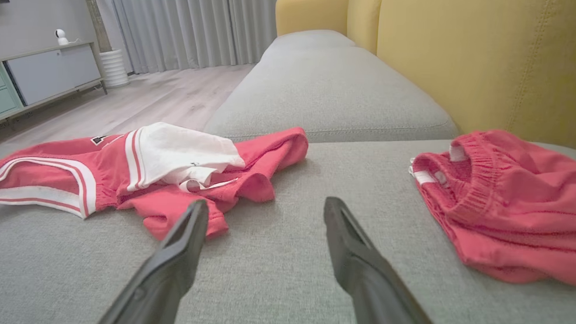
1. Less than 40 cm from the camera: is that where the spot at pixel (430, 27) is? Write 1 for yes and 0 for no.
0
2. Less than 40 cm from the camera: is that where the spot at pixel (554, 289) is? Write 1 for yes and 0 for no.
1
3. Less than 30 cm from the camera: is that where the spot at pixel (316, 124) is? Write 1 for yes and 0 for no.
0
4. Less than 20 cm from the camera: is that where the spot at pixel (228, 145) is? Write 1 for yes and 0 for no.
0
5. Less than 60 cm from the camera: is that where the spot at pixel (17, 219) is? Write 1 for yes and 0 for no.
1
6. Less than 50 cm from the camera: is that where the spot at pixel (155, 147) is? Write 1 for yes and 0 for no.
1
